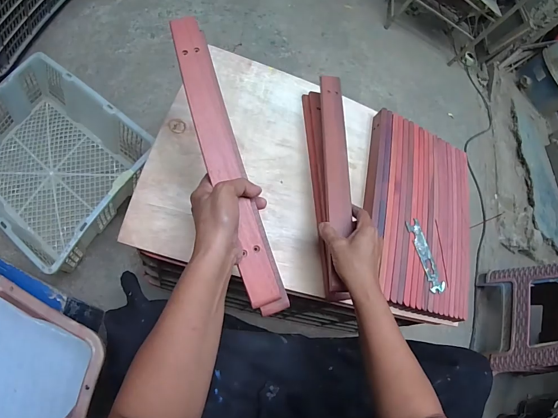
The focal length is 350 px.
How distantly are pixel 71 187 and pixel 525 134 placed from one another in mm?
1823

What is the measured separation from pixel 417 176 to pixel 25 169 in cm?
92.3

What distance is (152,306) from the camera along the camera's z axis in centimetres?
35.1

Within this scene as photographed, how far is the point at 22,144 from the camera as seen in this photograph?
2.398 feet

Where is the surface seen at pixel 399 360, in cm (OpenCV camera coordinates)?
(13.7, 17.4, 35.2)

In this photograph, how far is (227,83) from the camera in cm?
58.7

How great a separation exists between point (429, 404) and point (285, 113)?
1.660ft

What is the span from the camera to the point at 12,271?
16.01 inches

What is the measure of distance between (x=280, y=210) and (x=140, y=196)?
0.699 ft

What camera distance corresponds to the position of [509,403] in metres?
0.940

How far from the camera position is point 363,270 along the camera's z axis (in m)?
0.411

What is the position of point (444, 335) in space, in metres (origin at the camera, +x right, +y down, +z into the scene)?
(0.524, 0.399, 0.954)

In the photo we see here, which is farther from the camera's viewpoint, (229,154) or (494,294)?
(494,294)

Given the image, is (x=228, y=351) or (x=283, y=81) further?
(x=283, y=81)

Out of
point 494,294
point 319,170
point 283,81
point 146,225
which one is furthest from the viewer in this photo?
point 494,294

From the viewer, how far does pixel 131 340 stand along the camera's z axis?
321 millimetres

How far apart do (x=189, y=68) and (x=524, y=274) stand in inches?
41.98

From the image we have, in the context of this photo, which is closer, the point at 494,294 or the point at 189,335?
the point at 189,335

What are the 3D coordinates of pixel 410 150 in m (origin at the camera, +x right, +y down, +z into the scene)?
(0.249, -0.115, 0.623)

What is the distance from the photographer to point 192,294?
0.994 feet

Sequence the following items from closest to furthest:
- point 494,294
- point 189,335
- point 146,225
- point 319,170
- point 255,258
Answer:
point 189,335 < point 255,258 < point 146,225 < point 319,170 < point 494,294

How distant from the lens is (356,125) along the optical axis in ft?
2.137

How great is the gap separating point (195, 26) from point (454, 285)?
58.7 centimetres
